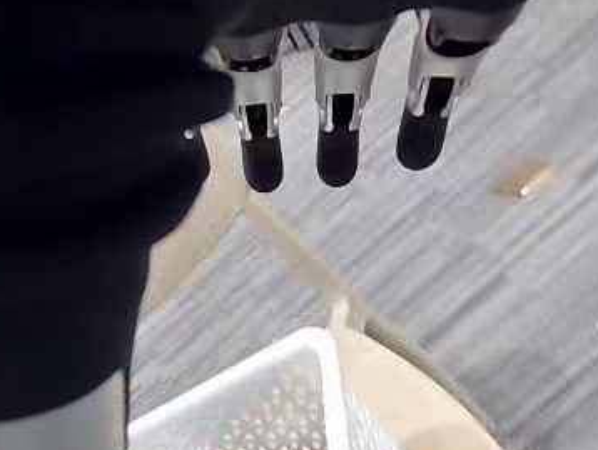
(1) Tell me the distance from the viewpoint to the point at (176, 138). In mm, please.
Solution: 61 millimetres
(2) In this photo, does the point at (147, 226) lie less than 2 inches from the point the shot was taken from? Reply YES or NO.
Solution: NO
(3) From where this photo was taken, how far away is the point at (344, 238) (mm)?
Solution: 1162 millimetres
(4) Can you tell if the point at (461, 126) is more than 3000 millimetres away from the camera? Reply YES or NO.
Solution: NO
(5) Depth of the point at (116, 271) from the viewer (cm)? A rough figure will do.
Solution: 6 centimetres
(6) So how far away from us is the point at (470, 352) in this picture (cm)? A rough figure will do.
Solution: 88 centimetres
